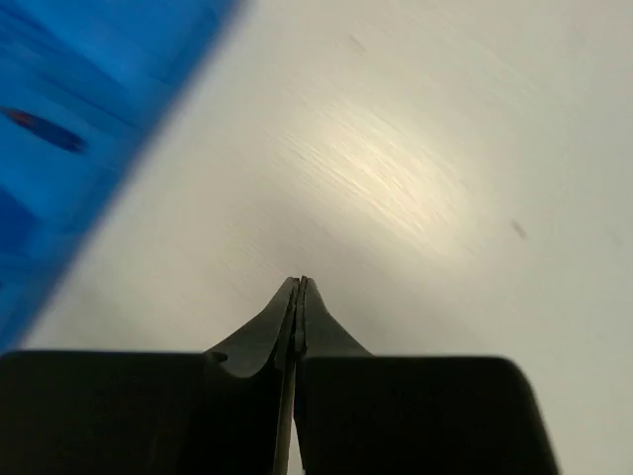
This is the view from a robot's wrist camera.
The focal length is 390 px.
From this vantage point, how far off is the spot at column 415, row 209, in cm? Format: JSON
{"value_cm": 32.9}
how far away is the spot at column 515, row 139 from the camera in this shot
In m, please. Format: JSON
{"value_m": 0.315}
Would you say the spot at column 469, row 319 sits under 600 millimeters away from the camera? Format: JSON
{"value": true}
